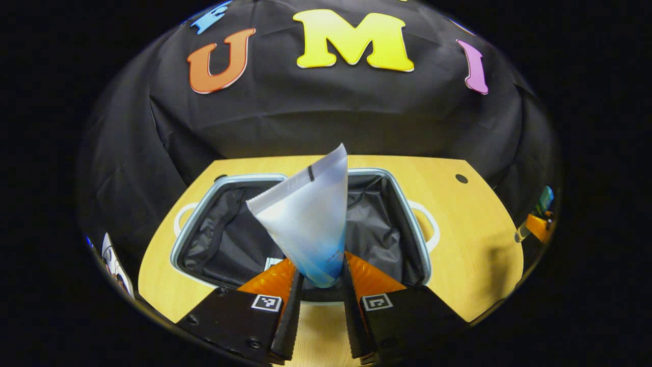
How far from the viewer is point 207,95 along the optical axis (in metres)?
0.366

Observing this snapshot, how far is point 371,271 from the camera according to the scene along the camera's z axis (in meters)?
0.100

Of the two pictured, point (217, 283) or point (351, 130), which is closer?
point (217, 283)

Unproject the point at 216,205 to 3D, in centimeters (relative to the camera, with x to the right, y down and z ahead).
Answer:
(-24.7, 5.1, 30.7)

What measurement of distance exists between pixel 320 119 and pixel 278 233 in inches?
17.87

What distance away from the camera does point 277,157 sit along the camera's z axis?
0.547 metres

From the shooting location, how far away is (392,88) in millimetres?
353

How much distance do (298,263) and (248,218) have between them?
0.244m

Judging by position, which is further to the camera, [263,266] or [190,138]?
[190,138]

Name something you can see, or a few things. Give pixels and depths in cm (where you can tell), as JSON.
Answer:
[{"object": "bottle", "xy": [544, 198]}, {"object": "open suitcase", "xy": [214, 191], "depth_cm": 31.9}, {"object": "frosted white-and-blue tube", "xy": [308, 219], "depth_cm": 6.5}, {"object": "wooden table", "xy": [473, 239]}]

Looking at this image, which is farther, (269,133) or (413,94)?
(269,133)

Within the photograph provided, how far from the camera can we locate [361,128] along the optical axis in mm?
458

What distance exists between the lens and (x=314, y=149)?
52.4 centimetres

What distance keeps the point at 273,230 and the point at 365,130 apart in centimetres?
47.8

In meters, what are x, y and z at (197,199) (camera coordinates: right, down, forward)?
(-0.394, 0.049, 0.383)

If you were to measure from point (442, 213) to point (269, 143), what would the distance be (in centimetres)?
56.7

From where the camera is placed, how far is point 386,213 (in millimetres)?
317

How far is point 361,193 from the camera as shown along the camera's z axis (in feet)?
1.219
